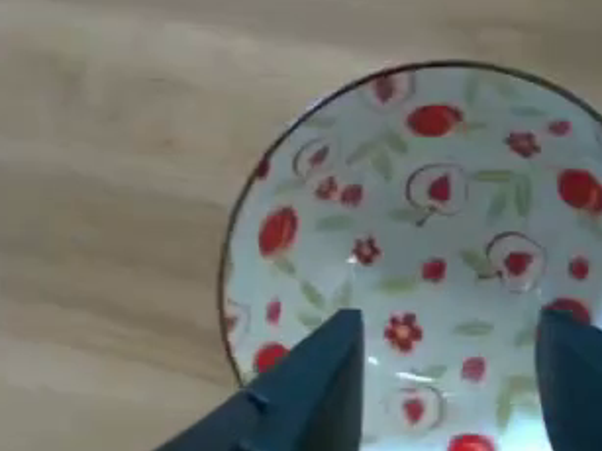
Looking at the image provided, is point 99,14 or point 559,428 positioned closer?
point 559,428

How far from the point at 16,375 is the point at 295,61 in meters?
0.151

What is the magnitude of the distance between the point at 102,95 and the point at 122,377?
0.100m

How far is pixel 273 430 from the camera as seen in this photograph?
6.5 cm

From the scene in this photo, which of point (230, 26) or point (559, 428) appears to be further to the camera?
point (230, 26)

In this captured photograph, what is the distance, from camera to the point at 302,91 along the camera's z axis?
223mm

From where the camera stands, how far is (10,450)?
0.248 m

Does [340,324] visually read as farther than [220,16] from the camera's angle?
No

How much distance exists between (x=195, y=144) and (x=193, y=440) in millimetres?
174

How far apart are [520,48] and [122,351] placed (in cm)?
17.7

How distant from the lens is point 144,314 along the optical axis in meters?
0.237

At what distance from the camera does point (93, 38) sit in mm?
233

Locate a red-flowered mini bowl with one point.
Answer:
(448,244)

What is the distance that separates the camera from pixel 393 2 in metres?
0.216

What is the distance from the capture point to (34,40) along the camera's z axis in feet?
0.775

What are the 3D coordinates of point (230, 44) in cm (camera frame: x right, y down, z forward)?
(-2.3, -6.3, 22.6)

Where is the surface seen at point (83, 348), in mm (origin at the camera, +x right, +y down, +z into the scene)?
(-77, 44, 241)

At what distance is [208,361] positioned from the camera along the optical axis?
0.770 ft
